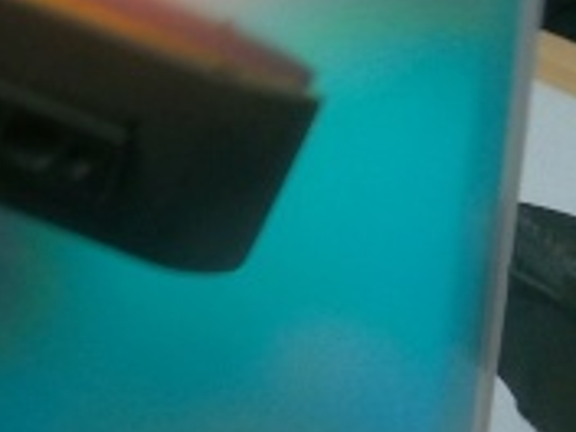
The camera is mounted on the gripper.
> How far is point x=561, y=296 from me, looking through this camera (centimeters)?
That's 9 centimeters.
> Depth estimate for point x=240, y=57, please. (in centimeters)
Maybe 9 centimeters.
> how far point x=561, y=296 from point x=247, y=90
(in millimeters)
About 42 millimeters, straight-line.
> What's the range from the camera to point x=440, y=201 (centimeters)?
Depth: 8 centimeters.
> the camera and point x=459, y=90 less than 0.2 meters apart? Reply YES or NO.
YES
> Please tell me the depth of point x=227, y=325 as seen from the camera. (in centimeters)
Close to 8 centimeters.
